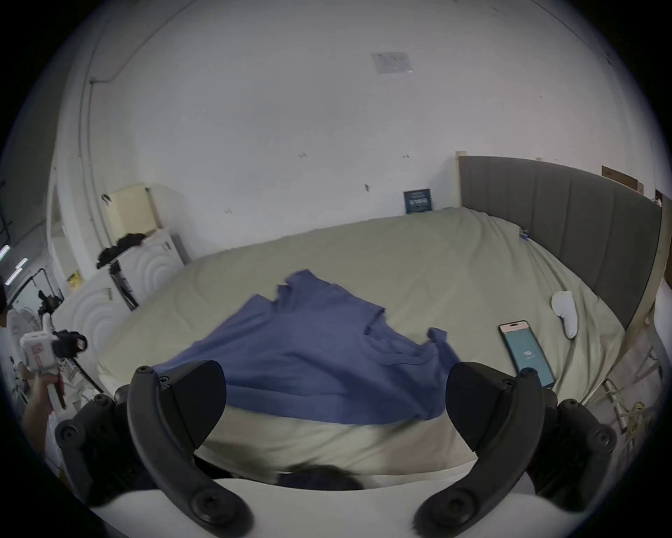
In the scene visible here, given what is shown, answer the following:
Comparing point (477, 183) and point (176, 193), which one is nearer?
point (477, 183)

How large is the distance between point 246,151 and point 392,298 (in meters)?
1.250

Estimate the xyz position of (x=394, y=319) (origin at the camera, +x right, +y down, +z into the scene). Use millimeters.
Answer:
(129, 111, 419)

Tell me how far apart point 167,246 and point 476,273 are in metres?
1.914

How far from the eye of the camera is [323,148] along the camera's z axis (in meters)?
1.044

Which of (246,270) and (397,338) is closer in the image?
(397,338)

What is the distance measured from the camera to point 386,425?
0.232m

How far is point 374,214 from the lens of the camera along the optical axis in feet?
3.993

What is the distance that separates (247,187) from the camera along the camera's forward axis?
1.183 meters

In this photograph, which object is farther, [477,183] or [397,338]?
[477,183]

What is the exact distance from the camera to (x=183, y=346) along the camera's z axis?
1.524 ft

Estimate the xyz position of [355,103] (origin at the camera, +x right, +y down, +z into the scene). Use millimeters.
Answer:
(110, -961, 891)

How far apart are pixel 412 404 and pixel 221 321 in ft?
1.884

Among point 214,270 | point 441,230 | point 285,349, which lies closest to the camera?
point 285,349

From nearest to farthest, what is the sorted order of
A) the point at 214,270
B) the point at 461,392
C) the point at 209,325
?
the point at 461,392
the point at 209,325
the point at 214,270

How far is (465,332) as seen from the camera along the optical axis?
0.332m

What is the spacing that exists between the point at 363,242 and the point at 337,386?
0.620 m

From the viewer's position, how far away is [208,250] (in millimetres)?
1442

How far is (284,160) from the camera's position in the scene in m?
1.088

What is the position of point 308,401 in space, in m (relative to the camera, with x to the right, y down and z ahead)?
(-0.044, 0.213, 0.273)

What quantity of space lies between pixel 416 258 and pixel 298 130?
3.301ft

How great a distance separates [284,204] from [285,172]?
0.204 meters

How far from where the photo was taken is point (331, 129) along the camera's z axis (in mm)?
980
